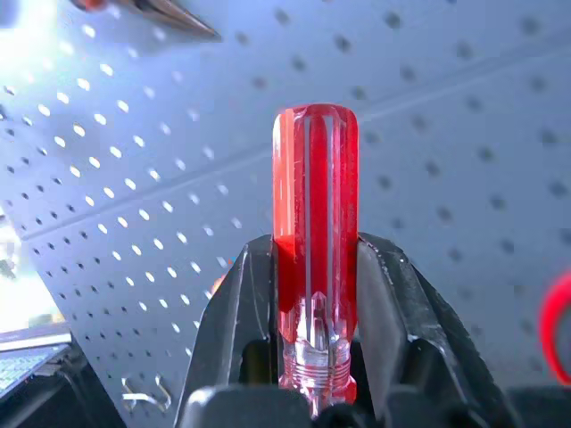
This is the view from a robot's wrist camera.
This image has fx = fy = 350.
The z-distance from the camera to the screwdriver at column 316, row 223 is 9.6 centimeters.
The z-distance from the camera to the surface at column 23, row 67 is 25.2 centimeters.
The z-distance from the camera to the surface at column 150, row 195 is 24.7 centimeters.
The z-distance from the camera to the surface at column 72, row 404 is 41.9 centimeters.
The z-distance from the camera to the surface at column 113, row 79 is 22.6 centimeters.
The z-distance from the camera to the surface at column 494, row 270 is 17.7 centimeters.
